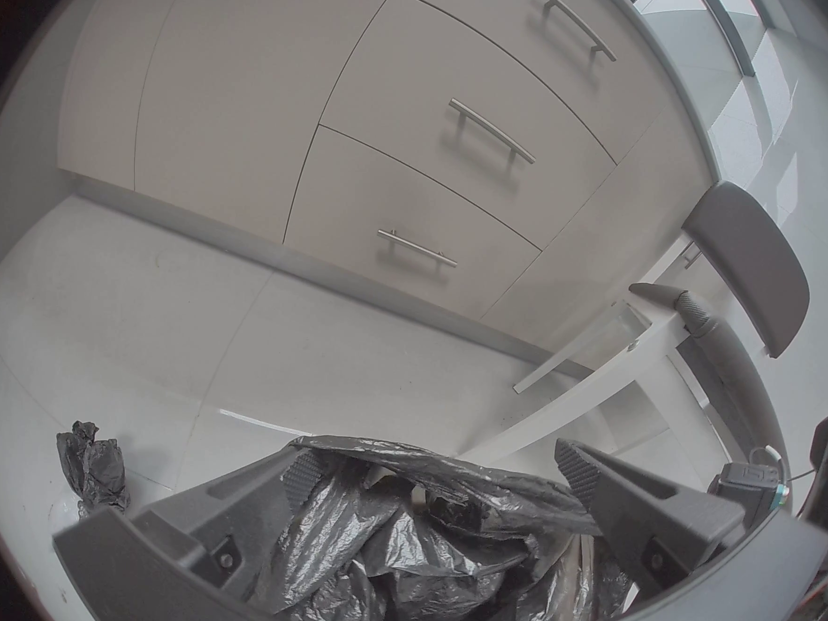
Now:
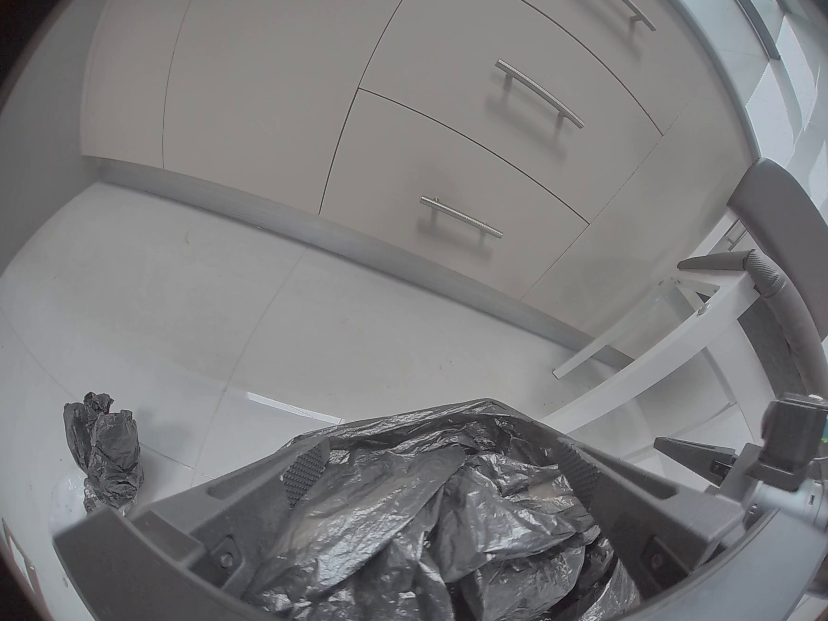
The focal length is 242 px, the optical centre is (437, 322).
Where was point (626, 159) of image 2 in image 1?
[579, 189]
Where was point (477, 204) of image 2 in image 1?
[433, 235]
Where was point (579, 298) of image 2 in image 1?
[535, 317]
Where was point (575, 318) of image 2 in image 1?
[533, 336]
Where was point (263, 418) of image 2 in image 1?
[234, 441]
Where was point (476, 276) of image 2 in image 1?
[435, 300]
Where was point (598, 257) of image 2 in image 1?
[552, 280]
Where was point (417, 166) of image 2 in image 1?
[375, 200]
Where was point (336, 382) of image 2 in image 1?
[300, 406]
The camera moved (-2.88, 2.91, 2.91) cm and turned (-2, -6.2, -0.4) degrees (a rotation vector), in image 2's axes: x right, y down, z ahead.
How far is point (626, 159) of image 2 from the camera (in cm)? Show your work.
Same point in image 1: (579, 189)
Lens distortion: too large to triangulate
Depth ~ 29.9 cm
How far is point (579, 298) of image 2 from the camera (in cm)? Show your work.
Same point in image 1: (535, 317)
Lens distortion: too large to triangulate
Depth ~ 53.7 cm
